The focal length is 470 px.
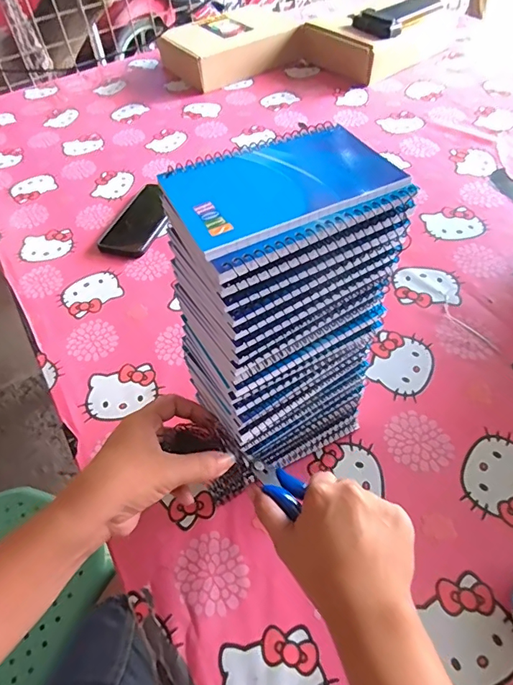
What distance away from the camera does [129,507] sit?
32.0 cm

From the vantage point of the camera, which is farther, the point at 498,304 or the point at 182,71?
the point at 182,71

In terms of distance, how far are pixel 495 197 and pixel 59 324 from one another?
65.8cm

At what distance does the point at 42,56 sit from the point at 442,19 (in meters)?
0.927

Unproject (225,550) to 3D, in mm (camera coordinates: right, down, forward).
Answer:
(-28, 185, 417)

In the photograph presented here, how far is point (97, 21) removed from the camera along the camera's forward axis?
3.760 ft

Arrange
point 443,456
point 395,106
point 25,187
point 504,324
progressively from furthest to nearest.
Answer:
point 395,106, point 25,187, point 504,324, point 443,456

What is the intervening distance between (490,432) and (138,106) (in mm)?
930

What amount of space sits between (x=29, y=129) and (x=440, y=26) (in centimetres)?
92.0

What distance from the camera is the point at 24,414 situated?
5.173ft

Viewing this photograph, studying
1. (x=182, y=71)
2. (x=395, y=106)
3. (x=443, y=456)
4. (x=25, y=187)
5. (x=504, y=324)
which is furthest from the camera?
(x=182, y=71)

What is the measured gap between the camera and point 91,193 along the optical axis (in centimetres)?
79.7

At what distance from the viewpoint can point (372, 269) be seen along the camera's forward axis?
0.307m

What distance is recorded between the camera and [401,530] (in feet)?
1.012

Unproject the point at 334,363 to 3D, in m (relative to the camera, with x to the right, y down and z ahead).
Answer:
(0.061, 0.017, 0.365)

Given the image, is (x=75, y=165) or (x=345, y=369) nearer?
(x=345, y=369)

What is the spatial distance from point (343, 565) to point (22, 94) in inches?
48.15

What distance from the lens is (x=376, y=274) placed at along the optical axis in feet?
1.036

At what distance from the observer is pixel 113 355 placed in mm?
571

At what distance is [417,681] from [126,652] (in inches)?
14.84

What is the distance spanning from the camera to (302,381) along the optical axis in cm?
35.8

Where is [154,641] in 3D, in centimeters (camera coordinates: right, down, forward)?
(-8.2, 24.0, 37.6)
